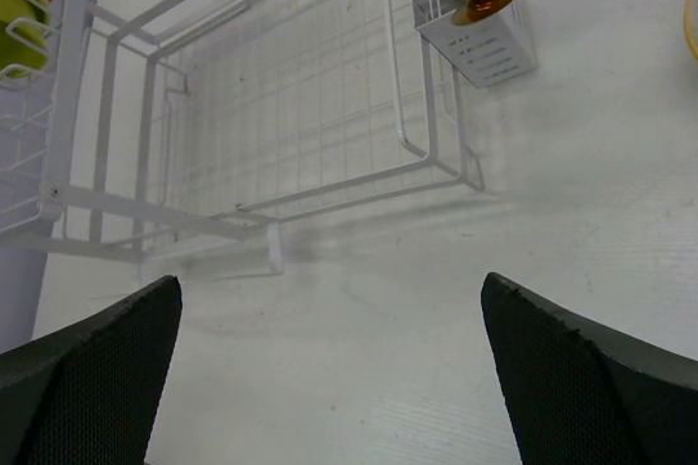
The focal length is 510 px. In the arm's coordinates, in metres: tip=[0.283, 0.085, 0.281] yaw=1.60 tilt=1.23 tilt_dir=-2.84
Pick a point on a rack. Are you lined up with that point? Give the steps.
Rack: at (293, 99)
Going straight down, the gripper lands at: (557, 313)
Gap right in the image ≈ -0.244 m
Gap up in the image ≈ 0.235 m
Image right, in the arm's axes = (cos(yaw), sin(yaw)) = (cos(1.60), sin(1.60)) = (-0.029, 1.000)
Image up, in the arm's axes = (-sin(yaw), cos(yaw)) = (-1.000, -0.029)
Move = gap right × image right + gap up × image up = -0.244 × (-0.029, 1.000) + 0.235 × (-1.000, -0.029) = (-0.228, -0.251) m
Target = tip + move = (0.283, 0.085) + (-0.228, -0.251) = (0.055, -0.166) m
Length of the move = √((-0.228)² + (-0.251)²) = 0.339 m
Lined up (within 0.02 m)? 0.339 ≥ 0.02, so no
